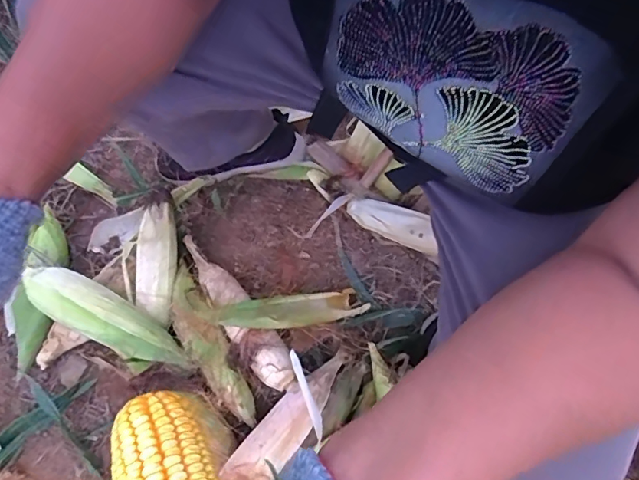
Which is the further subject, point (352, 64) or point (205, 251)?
point (205, 251)

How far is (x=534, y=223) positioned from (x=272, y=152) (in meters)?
0.479

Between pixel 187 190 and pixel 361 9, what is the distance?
52.9cm

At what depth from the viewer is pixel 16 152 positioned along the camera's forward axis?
11.02 inches

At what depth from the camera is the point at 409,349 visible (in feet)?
2.348

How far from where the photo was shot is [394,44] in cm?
28.2

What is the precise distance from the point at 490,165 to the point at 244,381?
0.503 meters

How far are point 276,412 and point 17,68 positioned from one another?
0.501 metres

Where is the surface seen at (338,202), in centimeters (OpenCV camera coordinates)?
(3.0, -6.0, 75.8)

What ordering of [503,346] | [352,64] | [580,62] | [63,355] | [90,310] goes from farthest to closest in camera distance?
[63,355] → [90,310] → [352,64] → [503,346] → [580,62]

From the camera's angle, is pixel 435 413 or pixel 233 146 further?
pixel 233 146

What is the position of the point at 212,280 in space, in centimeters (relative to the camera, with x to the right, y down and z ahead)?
(-16.0, 6.0, 70.4)

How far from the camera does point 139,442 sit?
0.261 meters

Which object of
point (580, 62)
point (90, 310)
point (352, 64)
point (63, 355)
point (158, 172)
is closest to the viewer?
point (580, 62)

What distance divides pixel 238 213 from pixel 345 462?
0.600 meters

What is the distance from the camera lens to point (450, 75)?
0.293m

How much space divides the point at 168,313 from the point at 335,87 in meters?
0.488

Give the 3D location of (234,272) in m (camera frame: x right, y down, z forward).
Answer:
(-0.137, 0.053, 0.761)

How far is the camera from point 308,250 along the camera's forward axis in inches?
30.49

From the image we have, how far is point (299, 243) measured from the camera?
0.781 meters

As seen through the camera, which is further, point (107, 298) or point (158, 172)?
point (158, 172)

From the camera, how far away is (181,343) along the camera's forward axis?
68.0cm

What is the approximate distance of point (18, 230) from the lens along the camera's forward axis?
27.6 centimetres
